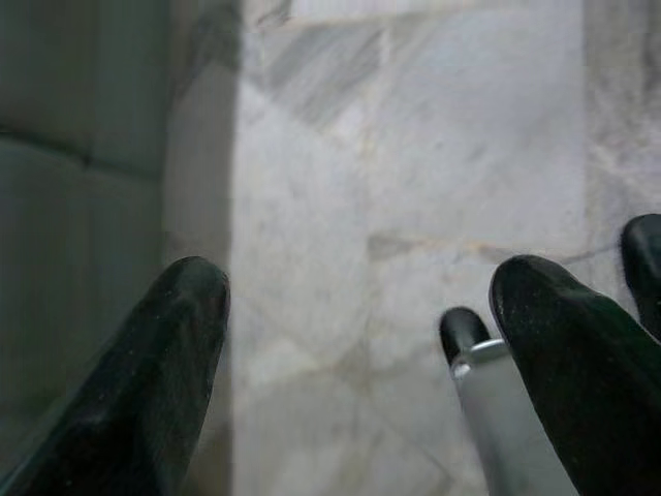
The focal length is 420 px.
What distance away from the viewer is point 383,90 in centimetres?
64.8

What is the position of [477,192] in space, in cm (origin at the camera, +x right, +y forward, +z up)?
(21.7, 62.4, 8.8)

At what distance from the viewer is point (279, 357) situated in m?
0.694

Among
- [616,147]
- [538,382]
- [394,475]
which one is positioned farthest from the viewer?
[394,475]

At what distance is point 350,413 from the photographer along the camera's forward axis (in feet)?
2.207

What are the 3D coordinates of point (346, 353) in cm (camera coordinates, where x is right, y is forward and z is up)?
(2.3, 67.1, -16.3)

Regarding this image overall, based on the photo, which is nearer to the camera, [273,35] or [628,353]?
[628,353]

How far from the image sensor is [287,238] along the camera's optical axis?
0.686 m

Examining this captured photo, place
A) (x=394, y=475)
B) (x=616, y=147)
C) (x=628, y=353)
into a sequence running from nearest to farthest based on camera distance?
(x=628, y=353) → (x=616, y=147) → (x=394, y=475)

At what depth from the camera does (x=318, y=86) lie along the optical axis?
66.9 centimetres

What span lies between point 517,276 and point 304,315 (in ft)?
1.984

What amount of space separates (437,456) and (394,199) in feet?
1.313

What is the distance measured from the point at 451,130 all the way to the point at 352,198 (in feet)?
0.594

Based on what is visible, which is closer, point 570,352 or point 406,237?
point 570,352

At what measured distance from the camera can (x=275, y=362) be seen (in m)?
0.696

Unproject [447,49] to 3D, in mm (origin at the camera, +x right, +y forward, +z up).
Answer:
(174, 627, 305)

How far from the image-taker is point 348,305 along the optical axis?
26.31 inches

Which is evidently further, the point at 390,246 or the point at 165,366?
the point at 390,246

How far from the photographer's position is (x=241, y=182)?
27.59 inches

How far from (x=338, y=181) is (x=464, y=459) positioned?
469 millimetres

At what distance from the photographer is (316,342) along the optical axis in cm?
68.0

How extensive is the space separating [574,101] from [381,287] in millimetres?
387

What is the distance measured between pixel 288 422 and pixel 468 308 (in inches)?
13.54
